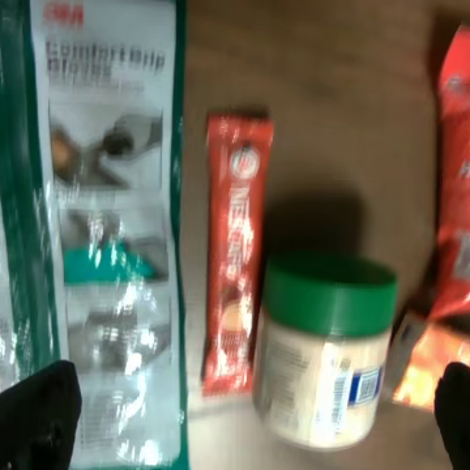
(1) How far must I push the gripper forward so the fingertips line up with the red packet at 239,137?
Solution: 14.1 cm
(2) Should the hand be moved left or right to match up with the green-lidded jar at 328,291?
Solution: right
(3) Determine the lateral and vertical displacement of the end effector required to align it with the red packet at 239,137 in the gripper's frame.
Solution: left 0.7 cm, up 2.3 cm
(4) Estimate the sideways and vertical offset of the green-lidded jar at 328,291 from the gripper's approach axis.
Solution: right 3.2 cm, down 3.1 cm
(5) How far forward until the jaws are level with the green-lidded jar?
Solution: 8.3 cm
